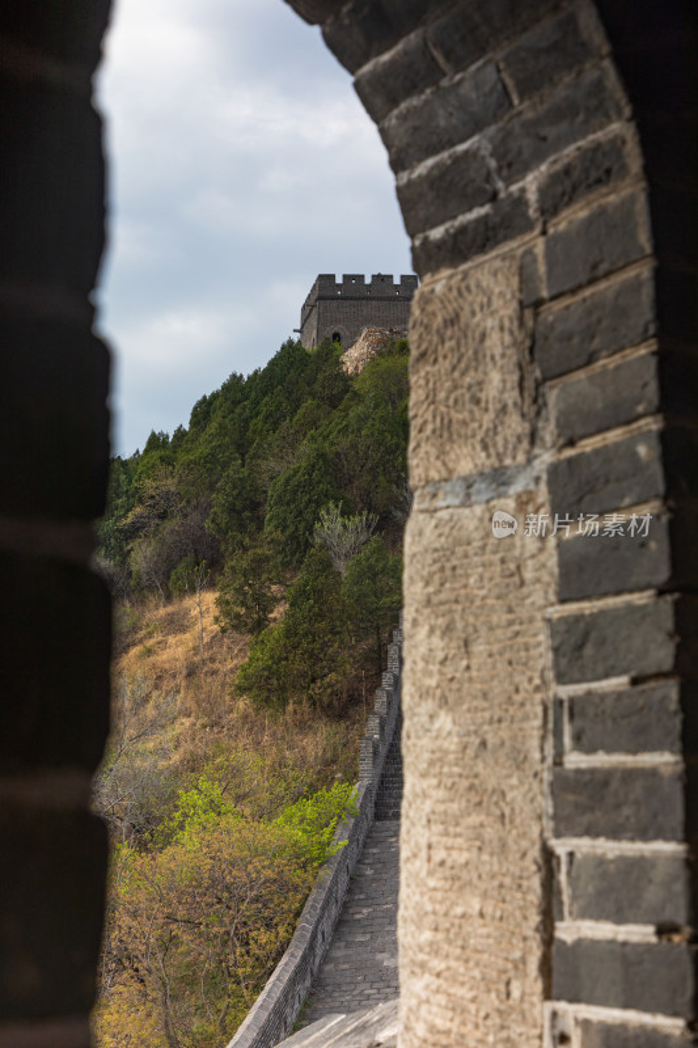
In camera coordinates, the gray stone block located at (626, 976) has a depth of 10.3 feet.
